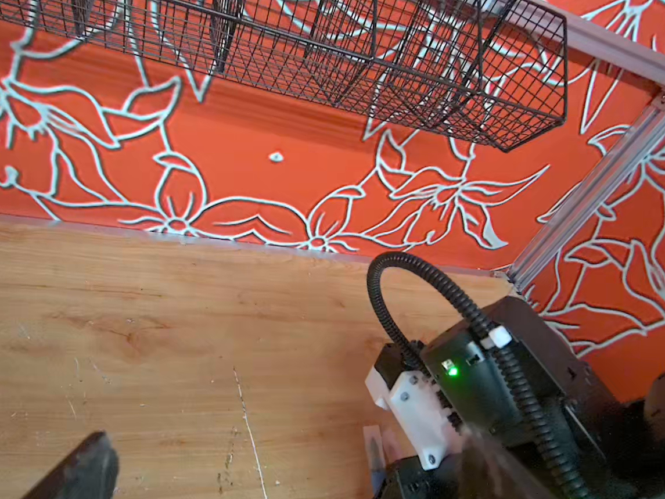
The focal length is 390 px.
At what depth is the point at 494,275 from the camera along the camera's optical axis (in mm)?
854

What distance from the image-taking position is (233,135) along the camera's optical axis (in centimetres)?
50.1

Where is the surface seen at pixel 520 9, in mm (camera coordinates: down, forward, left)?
(-260, 470, -212)

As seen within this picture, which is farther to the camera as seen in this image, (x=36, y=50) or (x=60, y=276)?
(x=60, y=276)

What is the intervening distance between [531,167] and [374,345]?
404 mm

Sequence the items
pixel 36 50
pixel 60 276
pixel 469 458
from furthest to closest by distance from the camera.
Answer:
pixel 60 276 > pixel 36 50 > pixel 469 458

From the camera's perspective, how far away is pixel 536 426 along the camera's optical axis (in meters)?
0.220

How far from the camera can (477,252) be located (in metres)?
0.814

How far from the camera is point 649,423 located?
8.50 inches

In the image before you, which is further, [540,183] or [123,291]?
[540,183]

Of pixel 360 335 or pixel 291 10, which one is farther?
pixel 360 335

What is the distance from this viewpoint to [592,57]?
0.593 m

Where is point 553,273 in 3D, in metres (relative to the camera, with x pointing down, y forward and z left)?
(0.041, 0.837, -0.424)

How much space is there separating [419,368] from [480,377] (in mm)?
100

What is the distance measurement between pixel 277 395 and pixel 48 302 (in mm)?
270

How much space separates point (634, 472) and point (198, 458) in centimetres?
31.3

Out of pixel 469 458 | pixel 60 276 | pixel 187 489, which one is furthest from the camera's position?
pixel 60 276

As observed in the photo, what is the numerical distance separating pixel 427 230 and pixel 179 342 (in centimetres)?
47.1

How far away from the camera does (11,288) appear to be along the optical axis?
0.385 meters

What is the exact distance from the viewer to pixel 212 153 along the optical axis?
1.663 ft

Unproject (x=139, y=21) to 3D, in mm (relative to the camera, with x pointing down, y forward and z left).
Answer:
(-228, 382, 207)

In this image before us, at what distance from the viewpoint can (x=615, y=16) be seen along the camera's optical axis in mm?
557

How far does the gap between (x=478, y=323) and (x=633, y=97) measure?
0.638m
